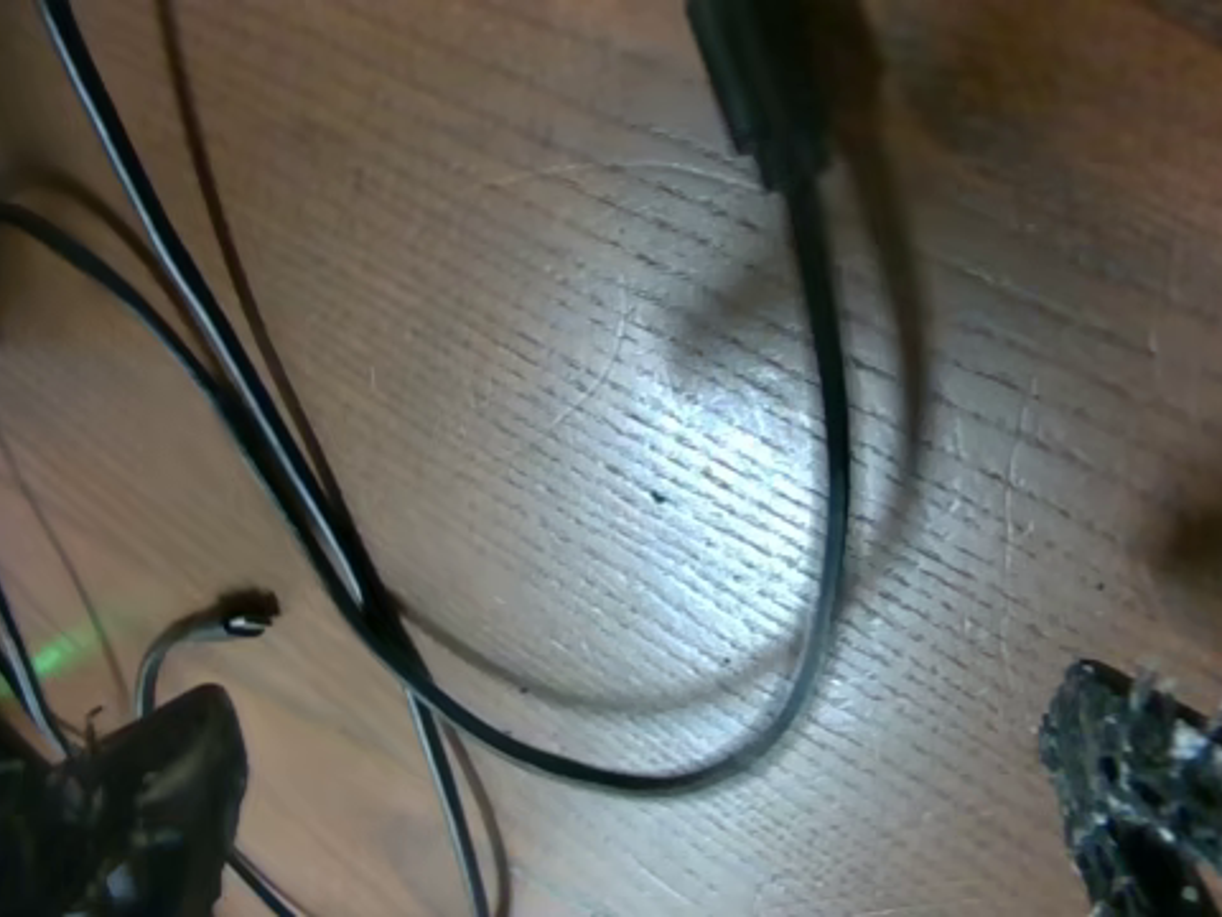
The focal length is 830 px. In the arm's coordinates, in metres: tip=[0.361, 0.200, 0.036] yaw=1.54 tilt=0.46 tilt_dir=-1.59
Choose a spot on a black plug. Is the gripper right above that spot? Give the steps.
Black plug: at (787, 136)
Going straight down, the gripper lands at: (755, 562)
Offset right in the picture ~ 0.001 m
Offset up in the picture ~ 0.064 m
Picture right, in the arm's axes = (cos(yaw), sin(yaw)) = (cos(1.54), sin(1.54)) = (0.031, 1.000)
Picture up, in the arm's axes = (-sin(yaw), cos(yaw)) = (-1.000, 0.031)
Move = offset right * picture right + offset up * picture up = 0.001 * (0.031, 1.000) + 0.064 * (-1.000, 0.031) = (-0.064, 0.003) m
New position = tip + move = (0.361, 0.200) + (-0.064, 0.003) = (0.297, 0.203) m
Distance to move = sqrt((-0.064)**2 + 0.003**2) = 0.064 m
Lined up (within 0.02 m)? 0.064 >= 0.02, so no
